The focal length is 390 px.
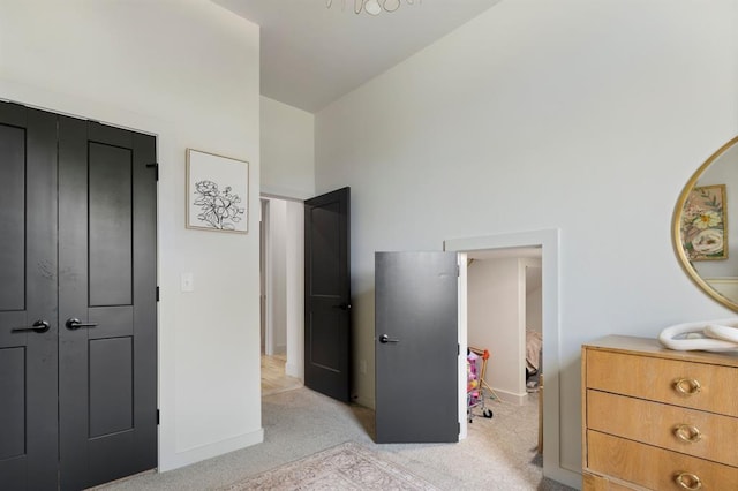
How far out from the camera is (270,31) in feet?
10.3

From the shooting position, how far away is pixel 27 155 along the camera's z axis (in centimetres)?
214

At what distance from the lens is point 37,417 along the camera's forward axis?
6.99 feet

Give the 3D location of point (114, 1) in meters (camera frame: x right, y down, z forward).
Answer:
(-1.62, -1.55, 2.45)

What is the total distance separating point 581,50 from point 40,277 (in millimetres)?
3448

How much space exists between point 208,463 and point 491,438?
6.80ft

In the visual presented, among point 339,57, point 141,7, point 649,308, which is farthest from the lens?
point 339,57

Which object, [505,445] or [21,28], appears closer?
[21,28]

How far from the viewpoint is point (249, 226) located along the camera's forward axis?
3.03 metres

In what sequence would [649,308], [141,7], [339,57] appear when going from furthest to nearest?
[339,57], [141,7], [649,308]

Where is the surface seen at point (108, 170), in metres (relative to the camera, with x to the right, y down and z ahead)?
(-1.62, -0.47, 2.40)

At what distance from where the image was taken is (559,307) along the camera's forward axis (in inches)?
95.9

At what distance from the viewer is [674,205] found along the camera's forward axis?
2023 mm

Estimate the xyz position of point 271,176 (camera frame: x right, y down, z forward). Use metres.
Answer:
(-1.06, -0.75, 4.21)

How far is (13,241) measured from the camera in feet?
6.86

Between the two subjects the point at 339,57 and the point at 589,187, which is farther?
the point at 339,57

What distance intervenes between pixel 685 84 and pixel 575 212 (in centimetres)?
83

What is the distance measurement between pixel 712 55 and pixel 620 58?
16.3 inches

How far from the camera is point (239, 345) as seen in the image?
9.66 ft

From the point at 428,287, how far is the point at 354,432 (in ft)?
4.42

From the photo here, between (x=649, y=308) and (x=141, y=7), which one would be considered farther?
(x=141, y=7)

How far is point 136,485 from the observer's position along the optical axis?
235 cm

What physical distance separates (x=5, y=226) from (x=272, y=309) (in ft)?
14.4
